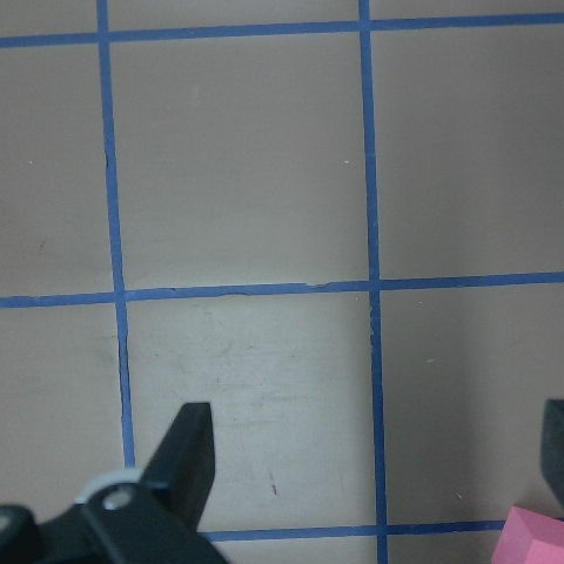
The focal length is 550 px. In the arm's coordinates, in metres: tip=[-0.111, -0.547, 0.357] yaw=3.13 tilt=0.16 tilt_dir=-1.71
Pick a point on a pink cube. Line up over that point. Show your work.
Pink cube: at (532, 539)
Going straight down, the gripper lands at: (351, 304)
Offset right in the image ≈ 0.151 m
Offset up in the image ≈ -0.199 m
Image right, in the arm's axes = (cos(yaw), sin(yaw)) = (cos(3.13), sin(3.13)) = (-1.000, 0.012)
Image up, in the arm's axes = (-sin(yaw), cos(yaw)) = (-0.012, -1.000)
Move = offset right * image right + offset up * image up = 0.151 * (-1.000, 0.012) + (-0.199) * (-0.012, -1.000) = (-0.149, 0.201) m
Target = tip + move = (-0.111, -0.547) + (-0.149, 0.201) = (-0.260, -0.346) m
Distance to move = sqrt((-0.149)^2 + 0.201^2) = 0.250 m
Lined up to begin with (within 0.02 m)? 0.250 >= 0.02, so no
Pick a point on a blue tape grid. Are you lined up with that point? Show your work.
Blue tape grid: at (467, 281)
Going straight down, the gripper lands at: (351, 304)
Offset right in the image ≈ 0.109 m
Offset up in the image ≈ 0.020 m
Image right, in the arm's axes = (cos(yaw), sin(yaw)) = (cos(3.13), sin(3.13)) = (-1.000, 0.012)
Image up, in the arm's axes = (-sin(yaw), cos(yaw)) = (-0.012, -1.000)
Move = offset right * image right + offset up * image up = 0.109 * (-1.000, 0.012) + 0.020 * (-0.012, -1.000) = (-0.109, -0.019) m
Target = tip + move = (-0.111, -0.547) + (-0.109, -0.019) = (-0.220, -0.566) m
Distance to move = sqrt((-0.109)^2 + (-0.019)^2) = 0.111 m
Lined up (within 0.02 m)? 0.111 >= 0.02, so no
